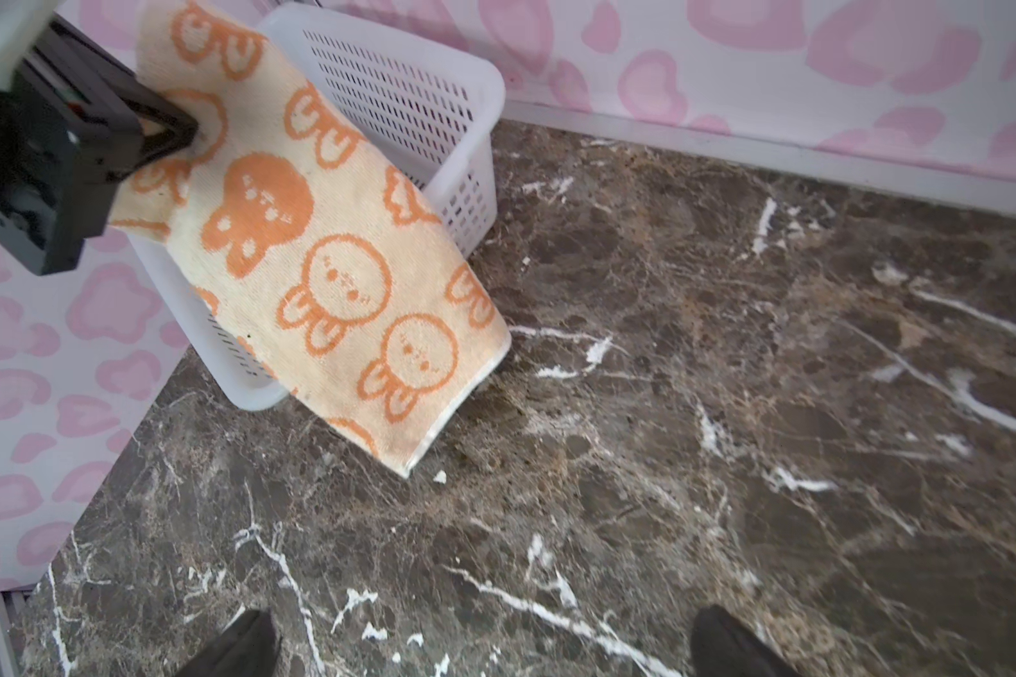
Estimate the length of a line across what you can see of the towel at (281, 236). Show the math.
Physical span ~ 13.1 cm
Edge pixels: (211, 311), (370, 143)
Apparent span = sqrt((370 - 211)**2 + (311 - 143)**2) = 231 px
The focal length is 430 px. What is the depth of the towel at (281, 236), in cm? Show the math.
Distance = focal length * physical span / apparent span = 430 * 13.1 / 231 = 24.4 cm
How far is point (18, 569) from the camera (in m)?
0.522
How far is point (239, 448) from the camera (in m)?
0.417
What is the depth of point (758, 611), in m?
0.224
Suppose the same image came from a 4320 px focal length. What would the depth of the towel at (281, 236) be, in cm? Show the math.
Distance = focal length * physical span / apparent span = 4320 * 13.1 / 231 = 245.0 cm
